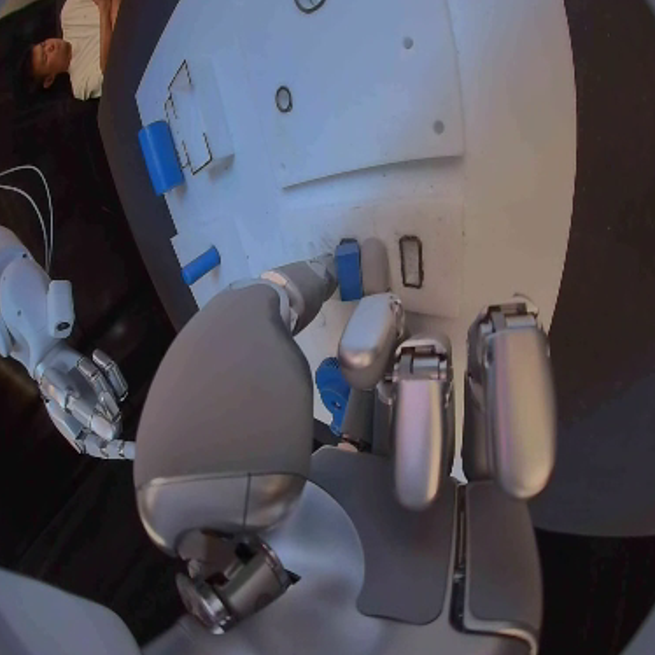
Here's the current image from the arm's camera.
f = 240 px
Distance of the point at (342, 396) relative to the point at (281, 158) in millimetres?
Around 148 millimetres.
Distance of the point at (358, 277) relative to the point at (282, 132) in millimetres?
Around 81 millimetres.
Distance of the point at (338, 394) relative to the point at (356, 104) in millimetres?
Around 166 millimetres.
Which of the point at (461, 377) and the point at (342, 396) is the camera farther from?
The point at (342, 396).
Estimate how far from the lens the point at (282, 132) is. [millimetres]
Around 117 millimetres.
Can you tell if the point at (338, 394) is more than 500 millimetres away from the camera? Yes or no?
No.
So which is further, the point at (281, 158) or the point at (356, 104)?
The point at (281, 158).
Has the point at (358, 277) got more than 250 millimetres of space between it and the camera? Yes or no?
No.
